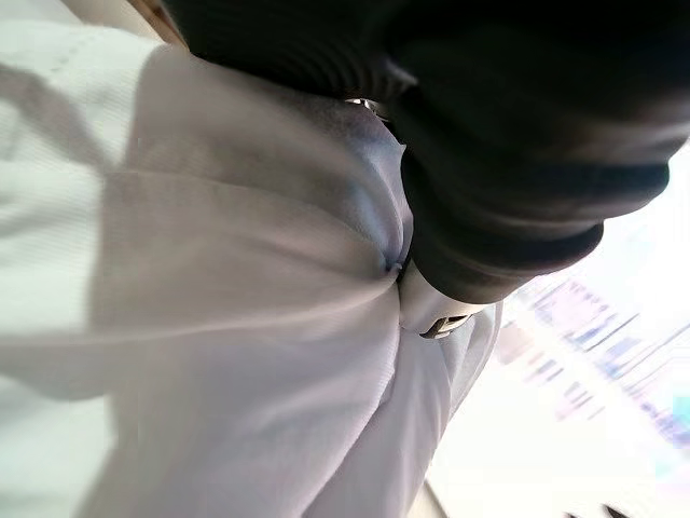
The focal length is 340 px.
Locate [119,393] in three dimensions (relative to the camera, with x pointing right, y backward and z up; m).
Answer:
(-0.071, -0.100, -0.034)

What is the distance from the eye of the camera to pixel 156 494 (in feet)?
0.32

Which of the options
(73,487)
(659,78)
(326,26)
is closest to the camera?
(659,78)

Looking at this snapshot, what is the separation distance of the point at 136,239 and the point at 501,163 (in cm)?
10.1

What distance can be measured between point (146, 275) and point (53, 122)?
48 mm

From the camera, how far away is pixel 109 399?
0.10 meters

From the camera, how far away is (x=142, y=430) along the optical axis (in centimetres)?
9.9

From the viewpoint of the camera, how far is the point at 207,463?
10.4 centimetres

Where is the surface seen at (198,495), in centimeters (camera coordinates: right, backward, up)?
(-4.9, -10.4, -6.6)

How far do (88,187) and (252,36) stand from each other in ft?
0.21

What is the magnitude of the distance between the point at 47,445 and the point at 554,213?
0.487 ft

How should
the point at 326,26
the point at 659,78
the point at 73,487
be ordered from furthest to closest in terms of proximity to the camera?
the point at 73,487, the point at 326,26, the point at 659,78

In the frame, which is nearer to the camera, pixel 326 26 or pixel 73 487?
pixel 326 26

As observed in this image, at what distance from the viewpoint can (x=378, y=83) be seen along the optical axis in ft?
0.25

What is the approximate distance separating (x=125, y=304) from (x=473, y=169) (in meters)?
0.10

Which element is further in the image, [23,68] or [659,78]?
[23,68]

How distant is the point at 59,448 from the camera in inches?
3.65

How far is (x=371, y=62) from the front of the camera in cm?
6.9

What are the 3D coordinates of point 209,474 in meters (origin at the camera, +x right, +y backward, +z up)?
(-0.046, -0.105, -0.060)

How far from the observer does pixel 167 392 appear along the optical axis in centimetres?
10.3

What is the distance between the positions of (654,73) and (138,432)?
13.8 centimetres

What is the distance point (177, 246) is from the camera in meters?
0.10

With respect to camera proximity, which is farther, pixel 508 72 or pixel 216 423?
pixel 216 423
